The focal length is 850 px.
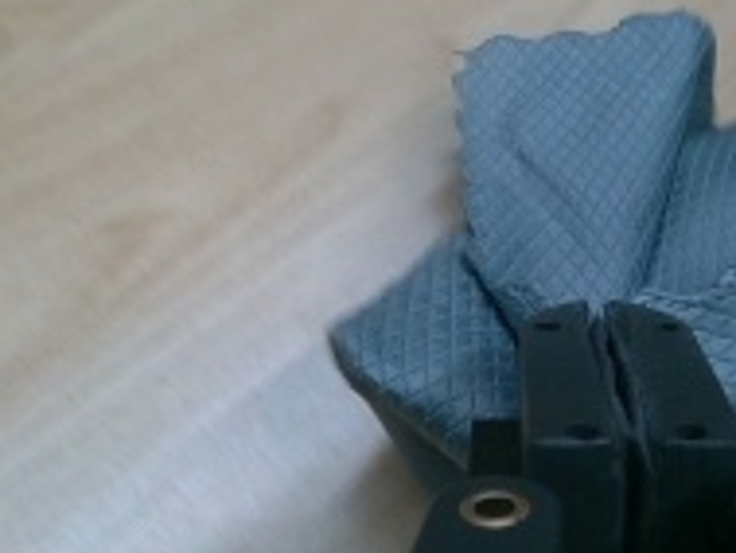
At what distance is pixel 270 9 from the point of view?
20.5cm

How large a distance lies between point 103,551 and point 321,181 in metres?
0.081

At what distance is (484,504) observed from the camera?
7.0cm

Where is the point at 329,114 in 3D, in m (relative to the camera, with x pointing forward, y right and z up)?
(0.188, -0.007, 0.034)

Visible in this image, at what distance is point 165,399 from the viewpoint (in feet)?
0.495

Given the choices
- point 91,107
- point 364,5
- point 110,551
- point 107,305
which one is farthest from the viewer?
point 364,5

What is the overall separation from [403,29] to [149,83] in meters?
0.058

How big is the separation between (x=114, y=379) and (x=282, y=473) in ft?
0.110

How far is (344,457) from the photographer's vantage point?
146 mm

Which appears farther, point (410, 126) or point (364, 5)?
point (364, 5)

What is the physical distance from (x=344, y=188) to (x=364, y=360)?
0.271 feet

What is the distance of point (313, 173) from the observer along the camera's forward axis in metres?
0.179

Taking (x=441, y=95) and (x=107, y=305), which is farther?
(x=441, y=95)

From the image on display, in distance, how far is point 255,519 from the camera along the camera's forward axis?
0.459 feet

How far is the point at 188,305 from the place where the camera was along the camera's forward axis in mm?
161

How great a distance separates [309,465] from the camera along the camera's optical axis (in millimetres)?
145

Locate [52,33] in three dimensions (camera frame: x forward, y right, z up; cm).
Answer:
(19.7, -6.6, 5.1)

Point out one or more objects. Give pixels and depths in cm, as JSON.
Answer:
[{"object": "cloth", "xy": [605, 173], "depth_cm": 14.0}]
